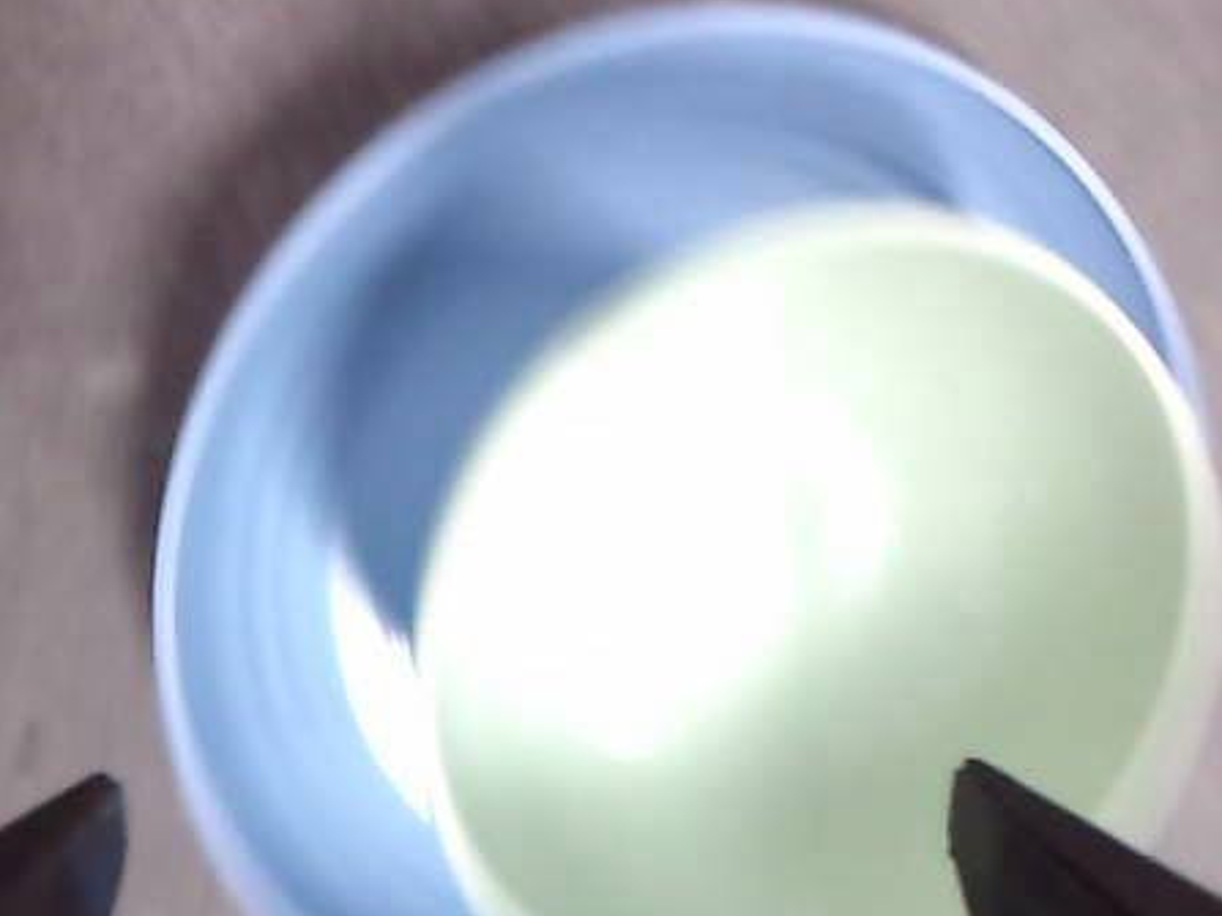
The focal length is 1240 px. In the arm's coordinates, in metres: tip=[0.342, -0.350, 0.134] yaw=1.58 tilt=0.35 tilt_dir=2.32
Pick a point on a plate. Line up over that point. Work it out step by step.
Plate: pixel (291, 641)
Going straight down, the gripper lands at: (437, 653)
Offset right in the picture ≈ -0.018 m
Offset up in the picture ≈ -0.006 m
Picture right, in the arm's axes = (cos(yaw), sin(yaw)) = (cos(1.58), sin(1.58)) = (-0.009, 1.000)
Picture up, in the arm's axes = (-sin(yaw), cos(yaw)) = (-1.000, -0.009)
Move = offset right × picture right + offset up × picture up = -0.018 × (-0.009, 1.000) + (-0.006) × (-1.000, -0.009) = (0.006, -0.018) m
Target = tip + move = (0.342, -0.350) + (0.006, -0.018) = (0.348, -0.368) m
Distance to move = √(0.006² + (-0.018)²) = 0.019 m
Already lined up (within 0.02 m)? 0.019 < 0.02, so yes
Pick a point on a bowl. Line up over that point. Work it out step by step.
Bowl: pixel (824, 641)
Going straight down, the gripper lands at: (437, 653)
Offset right in the picture ≈ 0.089 m
Offset up in the picture ≈ -0.015 m
Picture right, in the arm's axes = (cos(yaw), sin(yaw)) = (cos(1.58), sin(1.58)) = (-0.009, 1.000)
Picture up, in the arm's axes = (-sin(yaw), cos(yaw)) = (-1.000, -0.009)
Move = offset right × picture right + offset up × picture up = 0.089 × (-0.009, 1.000) + (-0.015) × (-1.000, -0.009) = (0.014, 0.089) m
Target = tip + move = (0.342, -0.350) + (0.014, 0.089) = (0.356, -0.261) m
Distance to move = √(0.014² + 0.089²) = 0.090 m
Already lined up (within 0.02 m)? 0.090 ≥ 0.02, so no
